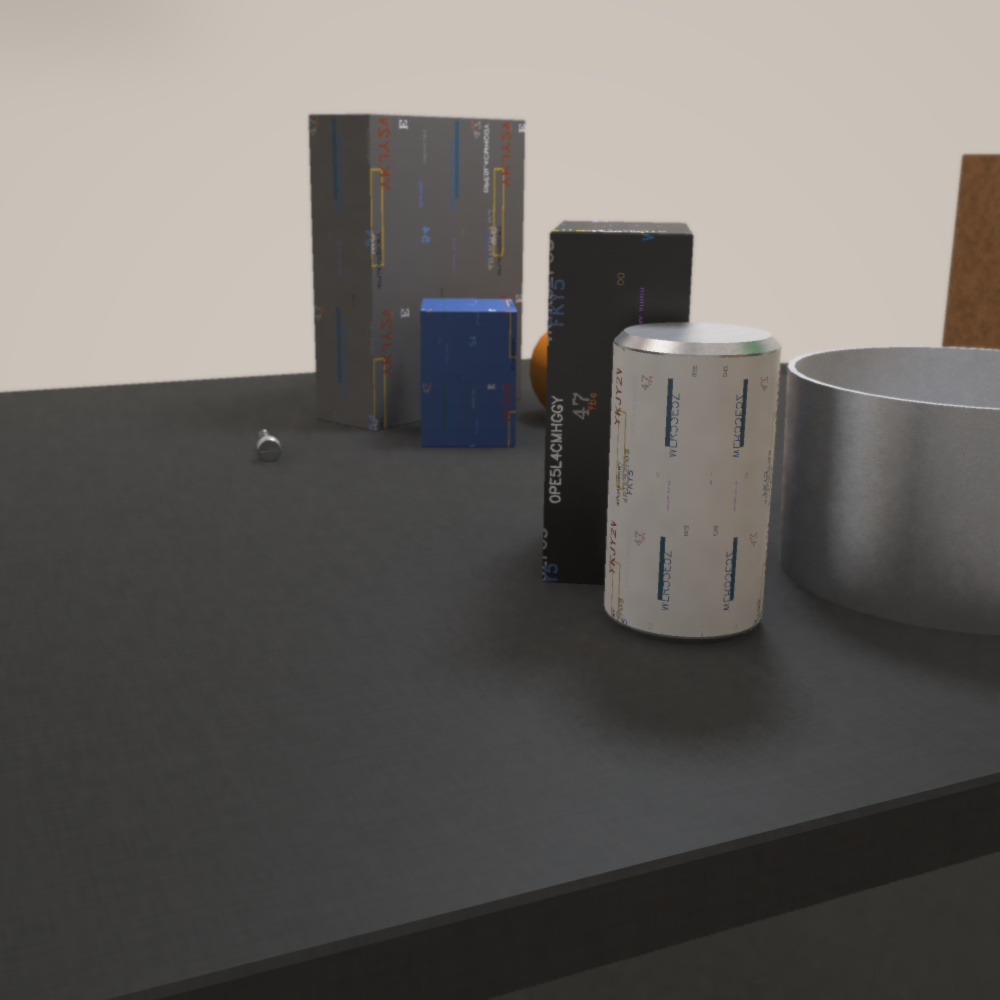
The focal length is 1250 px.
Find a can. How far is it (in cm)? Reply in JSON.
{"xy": [690, 479], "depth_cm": 48.3}
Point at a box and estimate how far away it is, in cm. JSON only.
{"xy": [405, 247], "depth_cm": 86.7}
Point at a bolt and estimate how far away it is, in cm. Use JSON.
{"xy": [268, 447], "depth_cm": 78.6}
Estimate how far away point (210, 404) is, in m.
0.963
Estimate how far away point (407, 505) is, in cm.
69.7
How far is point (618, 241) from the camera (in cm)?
53.1
